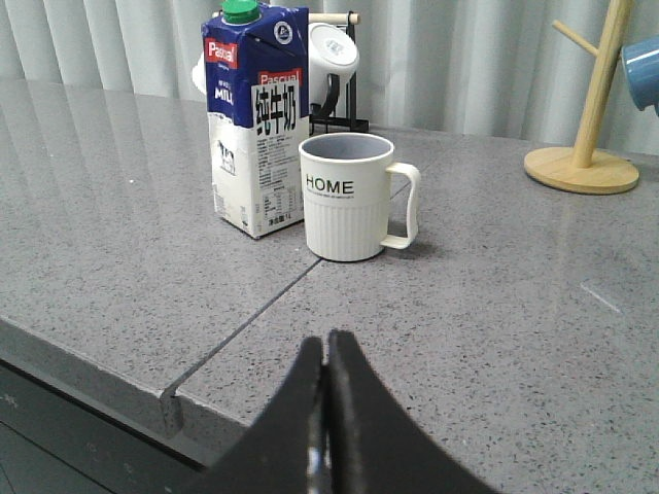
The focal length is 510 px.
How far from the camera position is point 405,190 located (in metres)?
0.594

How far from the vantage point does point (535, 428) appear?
0.282m

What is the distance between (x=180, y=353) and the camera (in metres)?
0.346

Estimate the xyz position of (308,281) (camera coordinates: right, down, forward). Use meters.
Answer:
(-0.015, 0.039, 0.423)

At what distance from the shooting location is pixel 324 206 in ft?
1.392

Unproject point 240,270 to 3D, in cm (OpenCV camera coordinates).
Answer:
(-7.5, 3.1, 44.3)

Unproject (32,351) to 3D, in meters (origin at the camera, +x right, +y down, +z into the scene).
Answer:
(-0.220, 0.087, 0.383)

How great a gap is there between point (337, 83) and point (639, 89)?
0.337 metres

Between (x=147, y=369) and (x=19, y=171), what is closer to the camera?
(x=147, y=369)

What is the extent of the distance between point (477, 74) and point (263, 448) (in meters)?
0.779

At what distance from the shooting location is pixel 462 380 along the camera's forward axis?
31.7 centimetres

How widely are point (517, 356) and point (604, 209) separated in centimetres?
27.8

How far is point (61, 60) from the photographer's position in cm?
118.4

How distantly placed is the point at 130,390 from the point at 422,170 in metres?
0.451

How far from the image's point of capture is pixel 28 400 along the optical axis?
1.571 feet

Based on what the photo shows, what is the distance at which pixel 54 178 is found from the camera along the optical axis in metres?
0.661

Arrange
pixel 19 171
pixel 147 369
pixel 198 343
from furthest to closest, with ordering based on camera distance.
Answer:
pixel 19 171, pixel 198 343, pixel 147 369

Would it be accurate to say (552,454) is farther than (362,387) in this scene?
Yes

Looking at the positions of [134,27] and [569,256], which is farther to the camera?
[134,27]

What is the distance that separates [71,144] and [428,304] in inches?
25.84

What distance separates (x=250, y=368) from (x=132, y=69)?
972 millimetres

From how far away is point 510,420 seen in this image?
0.945 feet

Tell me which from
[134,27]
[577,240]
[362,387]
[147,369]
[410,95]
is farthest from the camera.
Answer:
[134,27]
